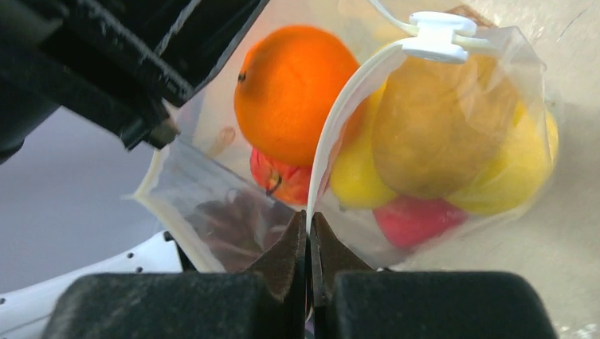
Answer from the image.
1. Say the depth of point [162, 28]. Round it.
5 inches
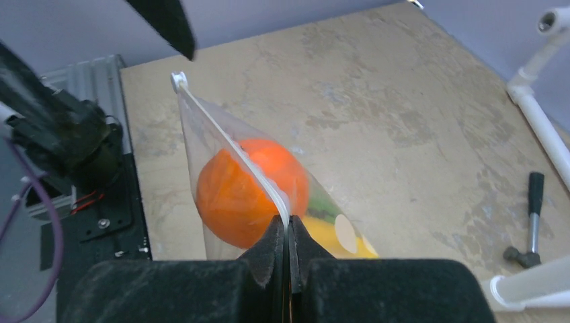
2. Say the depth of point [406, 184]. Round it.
18 inches
